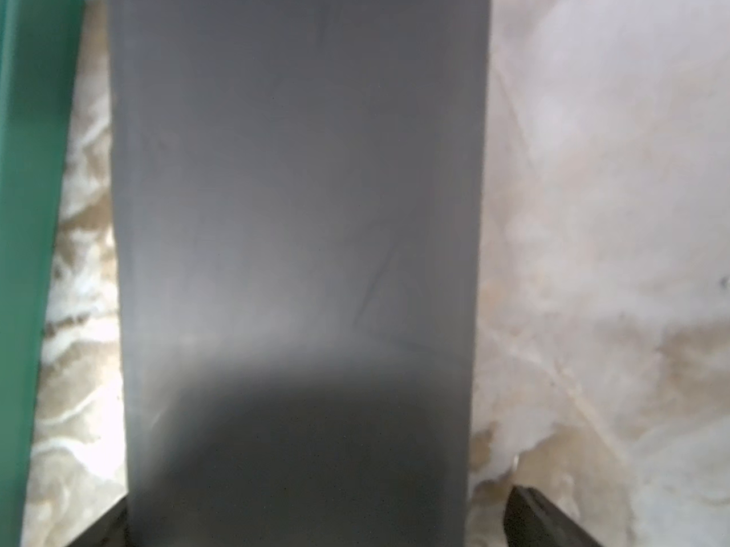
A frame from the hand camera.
**Estimate the camera's range to pixel (27, 408). Answer in centimeters. Roughly is fine. Spell it out.**
Nine centimetres

**Estimate depth: pixel (109, 499). Answer in centimeters. Roughly is fine. Spell it out.**
Ten centimetres

**Pixel (109, 499) and pixel (502, 142): distance, in centimeters? Roughly is fine. Spell it out.**
Thirteen centimetres

